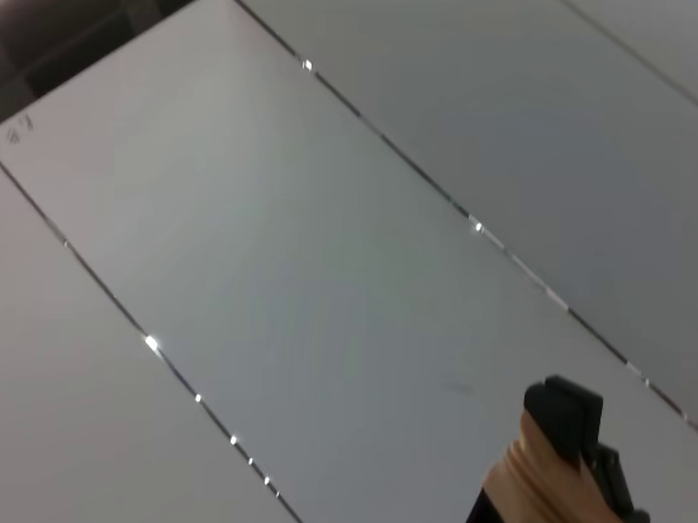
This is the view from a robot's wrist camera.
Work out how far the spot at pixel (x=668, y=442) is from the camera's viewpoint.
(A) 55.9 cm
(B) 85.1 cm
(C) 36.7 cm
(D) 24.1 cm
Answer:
(B) 85.1 cm
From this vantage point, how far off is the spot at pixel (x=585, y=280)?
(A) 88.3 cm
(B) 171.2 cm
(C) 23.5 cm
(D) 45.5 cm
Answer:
(A) 88.3 cm
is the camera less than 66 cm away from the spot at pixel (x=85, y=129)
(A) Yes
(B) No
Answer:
(B) No
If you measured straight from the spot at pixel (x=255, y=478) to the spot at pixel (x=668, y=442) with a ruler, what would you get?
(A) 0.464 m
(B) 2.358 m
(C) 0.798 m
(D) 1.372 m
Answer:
(A) 0.464 m
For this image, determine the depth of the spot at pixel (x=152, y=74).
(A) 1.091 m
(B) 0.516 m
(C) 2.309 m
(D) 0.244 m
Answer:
(A) 1.091 m
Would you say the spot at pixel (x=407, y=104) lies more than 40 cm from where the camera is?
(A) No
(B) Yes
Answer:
(B) Yes
